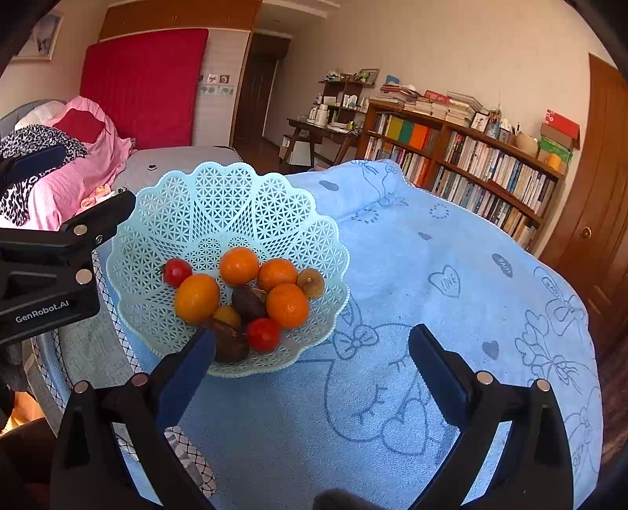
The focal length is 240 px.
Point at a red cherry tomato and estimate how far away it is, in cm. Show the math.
Location: (262, 332)
Edge pixels: (245, 335), (280, 335)
Span in pixels = 280 − 245 = 35 px
Physical span ≈ 2.6 cm
Distance = focal length × physical span ÷ span in pixels = 240 × 2.6 ÷ 35 = 17.8 cm
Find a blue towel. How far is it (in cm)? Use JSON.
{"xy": [352, 418], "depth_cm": 15.3}
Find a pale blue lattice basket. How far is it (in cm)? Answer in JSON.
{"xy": [203, 213], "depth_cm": 24.6}
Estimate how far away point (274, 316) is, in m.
0.186
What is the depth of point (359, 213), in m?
0.426
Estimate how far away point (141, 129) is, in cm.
214.8
